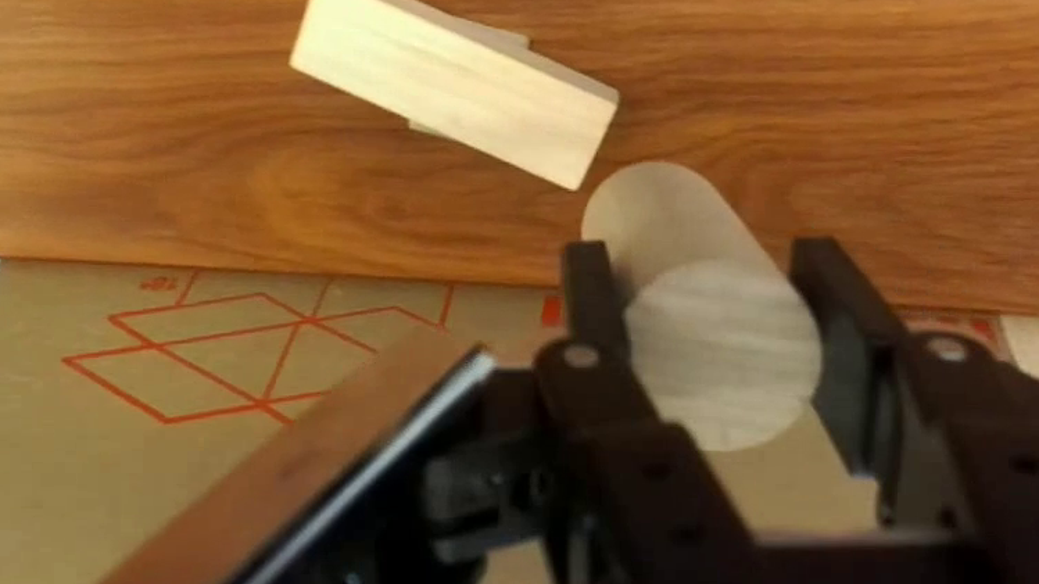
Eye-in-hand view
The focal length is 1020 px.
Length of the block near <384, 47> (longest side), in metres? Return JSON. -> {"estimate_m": 0.090}
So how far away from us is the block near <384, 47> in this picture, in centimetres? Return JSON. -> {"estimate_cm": 28.4}
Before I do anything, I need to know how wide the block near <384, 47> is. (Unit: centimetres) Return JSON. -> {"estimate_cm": 3.2}
